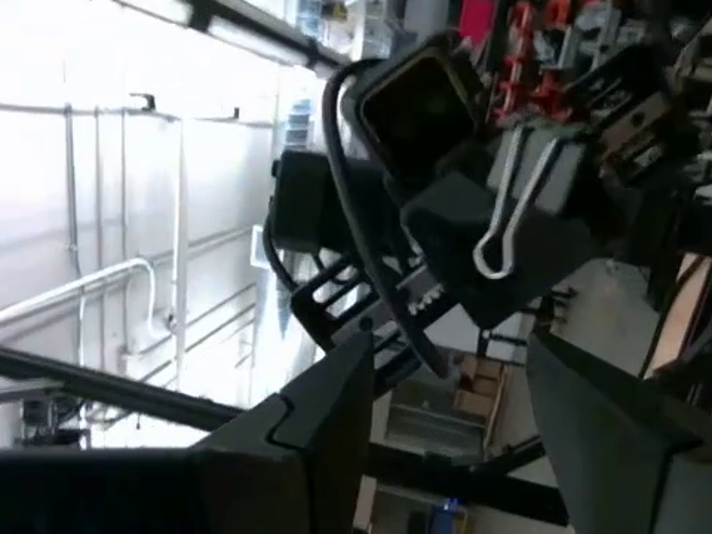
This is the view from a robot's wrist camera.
How far is the spot at 401,67 from where the picture was taken?
19.6 cm.
Identify whichever of the spot at 600,502 and the spot at 502,405 lies farther from the camera.
The spot at 502,405.
What is the true 3D distance from the spot at 338,411 to the spot at 502,405?
536.5 cm.
Quick one: depth of the spot at 83,73?
250.1 cm.
Distance of the spot at 273,407 relative to the spot at 600,502?
5.2 cm.
Tell me how far into the scene the spot at 146,324 sits, measured from the camera.
330.8 cm.
